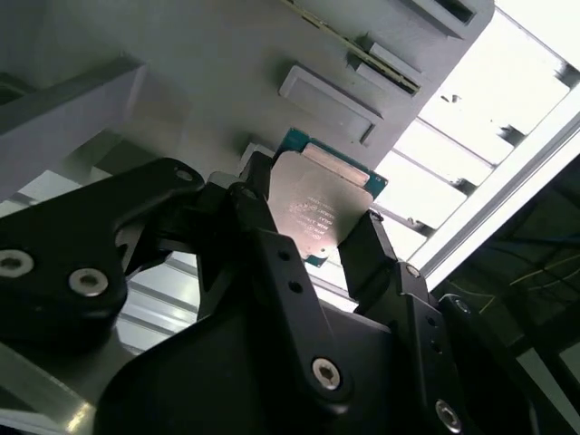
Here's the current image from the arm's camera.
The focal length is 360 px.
From the viewpoint of this photo, the cpu at (314, 203) is 6 inches away.
From the viewpoint of this photo, the surface at (168, 64) is 8 inches away.
From the viewpoint of this photo, the surface at (275, 198) is 6 inches away.
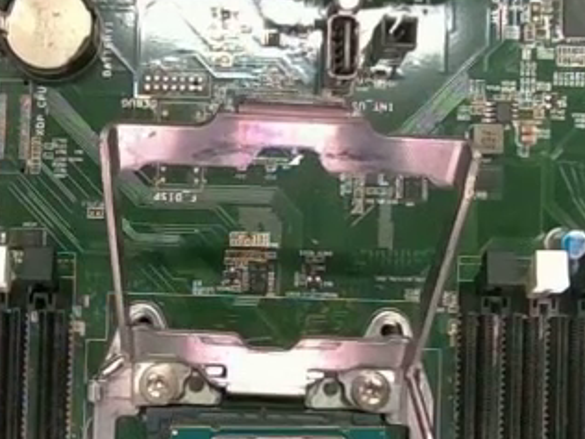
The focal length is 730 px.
From the viewpoint of this photo, the green motherboard at (571, 123) is 7 inches away.
From the viewpoint of this photo, the load plate at (286, 215) is 7 inches away.
From the viewpoint of this photo, the surface at (154, 208) is 7 inches away.
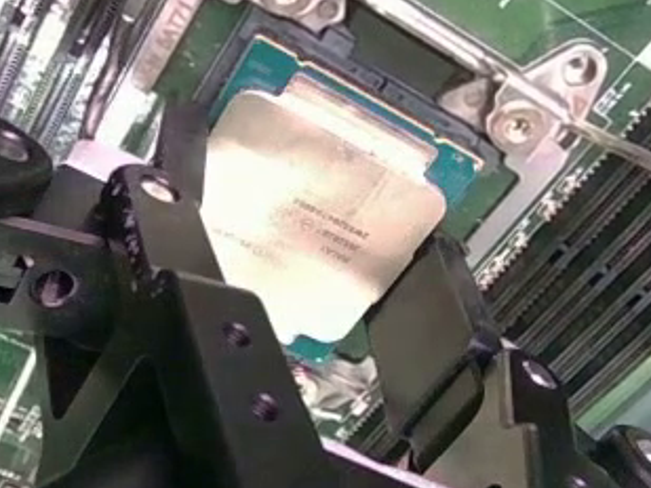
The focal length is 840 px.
From the viewpoint of this photo, the surface at (289, 282) is 6 inches away.
From the viewpoint of this photo, the surface at (148, 280) is 4 inches away.
From the viewpoint of this photo, the surface at (68, 476) is 3 inches away.
